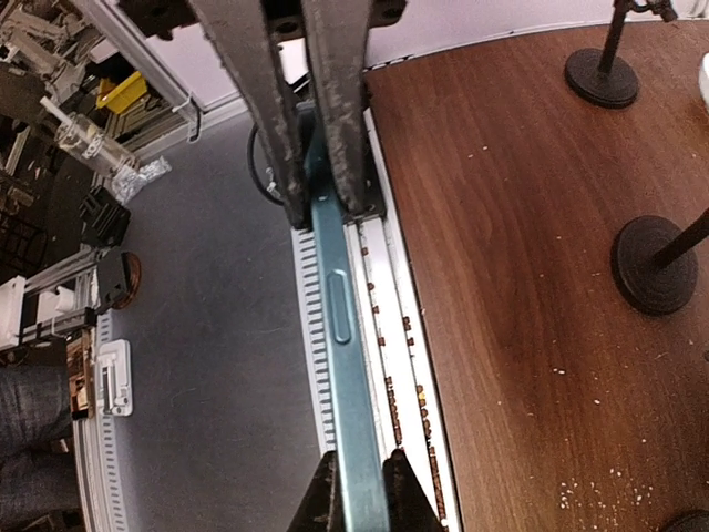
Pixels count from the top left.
| pixel [286, 482] depth estimate | 357 millimeters |
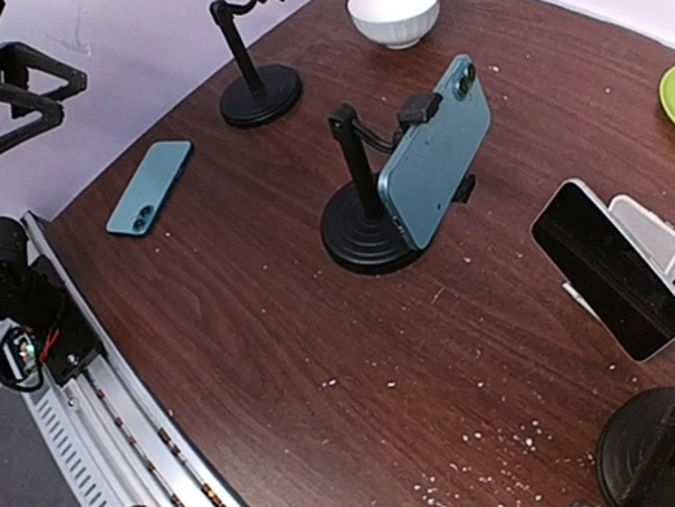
| pixel [342, 408] depth estimate | 420 millimeters |
